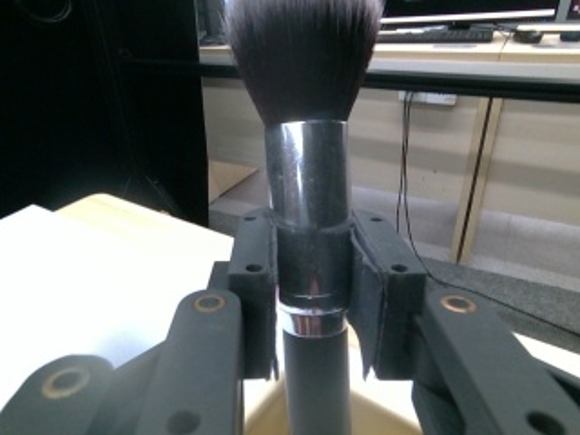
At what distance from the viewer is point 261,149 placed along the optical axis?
1644 millimetres

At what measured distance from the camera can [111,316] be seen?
355 millimetres

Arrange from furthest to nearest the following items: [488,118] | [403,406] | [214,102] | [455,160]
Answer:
[214,102]
[455,160]
[488,118]
[403,406]

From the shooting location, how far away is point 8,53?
1.060m

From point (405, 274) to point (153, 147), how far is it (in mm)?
1439

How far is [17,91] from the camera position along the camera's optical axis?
42.73 inches

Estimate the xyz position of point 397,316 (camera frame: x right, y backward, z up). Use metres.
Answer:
(0.020, -0.074, -0.018)

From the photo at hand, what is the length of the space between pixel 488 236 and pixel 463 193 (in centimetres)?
20.8

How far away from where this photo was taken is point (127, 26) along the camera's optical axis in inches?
49.21

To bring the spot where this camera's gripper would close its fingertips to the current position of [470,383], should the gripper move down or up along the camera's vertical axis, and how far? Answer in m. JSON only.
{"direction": "down", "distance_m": 0.016}

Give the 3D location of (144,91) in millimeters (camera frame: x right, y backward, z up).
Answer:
(-488, -1292, 421)

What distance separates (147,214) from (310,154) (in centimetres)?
52.4

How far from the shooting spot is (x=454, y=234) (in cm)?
142.2

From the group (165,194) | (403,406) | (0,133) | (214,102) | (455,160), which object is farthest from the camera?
(214,102)

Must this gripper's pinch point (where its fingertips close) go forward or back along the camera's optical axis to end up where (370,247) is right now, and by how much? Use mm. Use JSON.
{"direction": "back", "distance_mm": 29}

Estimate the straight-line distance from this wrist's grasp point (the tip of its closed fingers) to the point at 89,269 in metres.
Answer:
0.382

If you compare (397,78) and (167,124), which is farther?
(167,124)

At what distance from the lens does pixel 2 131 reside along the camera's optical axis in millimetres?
1052

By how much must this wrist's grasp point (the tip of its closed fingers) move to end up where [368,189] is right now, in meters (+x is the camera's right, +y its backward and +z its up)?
(0.290, -1.380, 0.112)

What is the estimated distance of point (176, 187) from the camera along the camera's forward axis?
4.726 ft

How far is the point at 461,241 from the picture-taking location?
142.0 cm

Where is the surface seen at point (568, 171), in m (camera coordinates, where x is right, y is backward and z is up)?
(0.804, -1.163, 0.134)

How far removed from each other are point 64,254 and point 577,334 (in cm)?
137.6

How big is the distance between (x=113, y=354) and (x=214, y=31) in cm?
164.5

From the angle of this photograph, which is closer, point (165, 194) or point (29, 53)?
point (29, 53)
